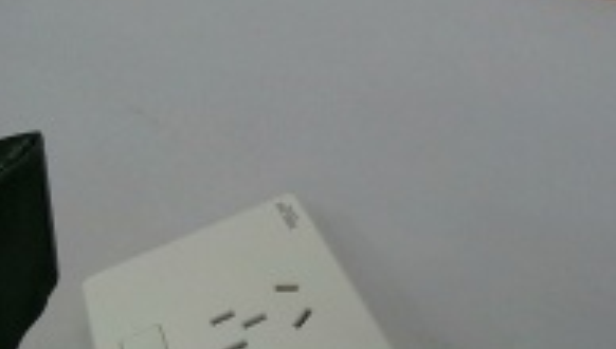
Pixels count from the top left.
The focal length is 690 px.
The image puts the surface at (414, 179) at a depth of 29 centimeters.
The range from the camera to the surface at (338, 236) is 28 centimeters.
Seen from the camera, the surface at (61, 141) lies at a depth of 35 centimeters.
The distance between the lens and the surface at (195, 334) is 23 centimeters.
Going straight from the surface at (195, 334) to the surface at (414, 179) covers 12 centimeters.
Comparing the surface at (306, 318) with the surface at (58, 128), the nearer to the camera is the surface at (306, 318).
